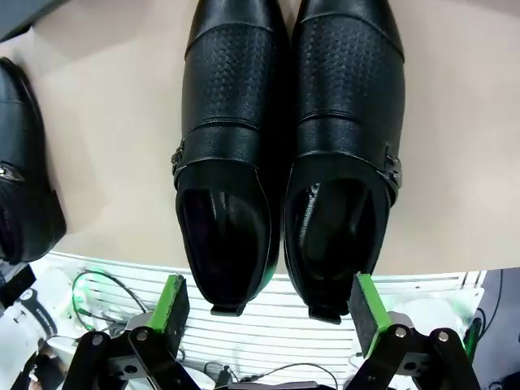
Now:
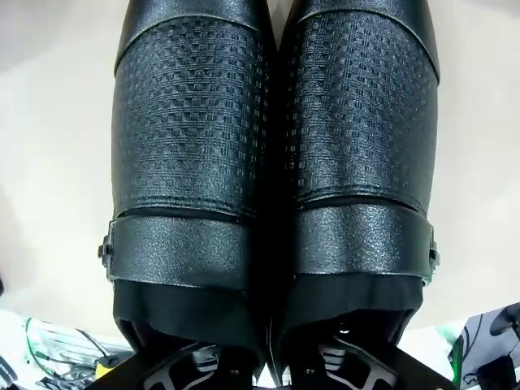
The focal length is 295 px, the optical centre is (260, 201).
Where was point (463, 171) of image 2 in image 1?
[438, 129]
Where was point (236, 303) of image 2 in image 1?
[255, 171]
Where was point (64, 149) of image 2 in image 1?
[144, 107]
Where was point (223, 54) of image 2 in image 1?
[253, 45]
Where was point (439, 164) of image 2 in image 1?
[416, 122]
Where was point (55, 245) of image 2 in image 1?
[126, 183]
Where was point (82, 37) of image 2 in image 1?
[162, 32]
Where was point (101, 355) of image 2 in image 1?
[141, 312]
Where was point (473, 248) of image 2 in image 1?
[457, 198]
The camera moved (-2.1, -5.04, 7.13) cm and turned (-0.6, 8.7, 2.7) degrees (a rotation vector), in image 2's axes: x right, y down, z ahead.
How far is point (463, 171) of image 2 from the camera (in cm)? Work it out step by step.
Match in image 1: (438, 129)
Lens distortion: too large to triangulate
Estimated depth ~ 16.3 cm
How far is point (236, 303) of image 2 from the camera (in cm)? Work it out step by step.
Match in image 1: (255, 171)
Lens distortion: small
Without the rotation = (255, 171) rotated by (0.6, -8.7, -2.7) degrees = (208, 169)
Parallax in y = 169 - 303 = -134 px
Pixels from centre = 169 - 201 = -32 px
Depth = (focal length * move down - pixels from centre * move ahead) / parallax = (295 * (-5.04) - (-32) * 7.13) / (-134) = (-1486.8 - (-228.16)) / (-134) = -1258.64 / (-134) = 9.4 cm
